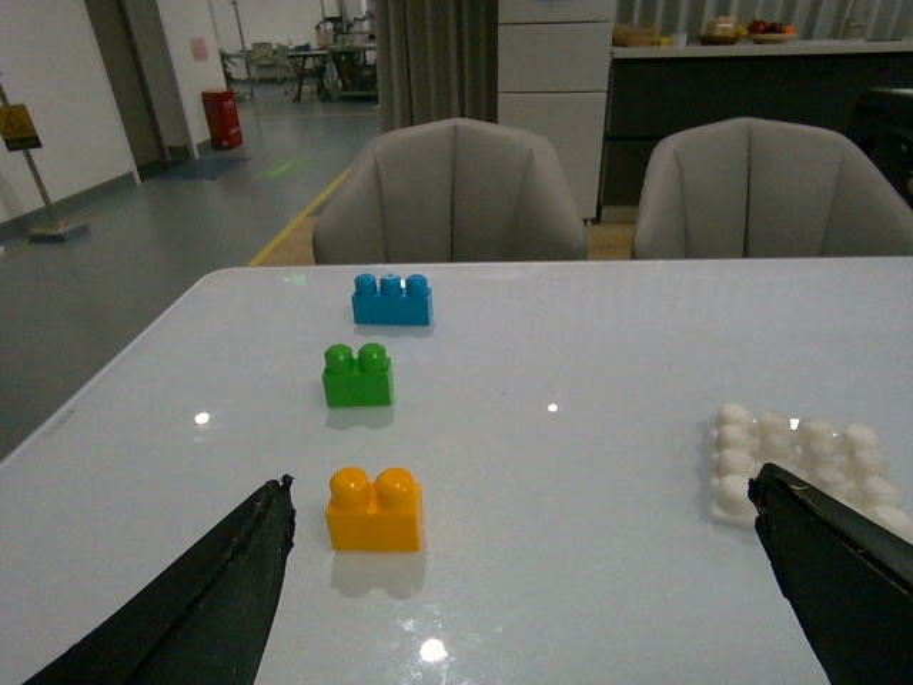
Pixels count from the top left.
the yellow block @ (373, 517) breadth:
6.5 centimetres
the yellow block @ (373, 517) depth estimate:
39.0 centimetres
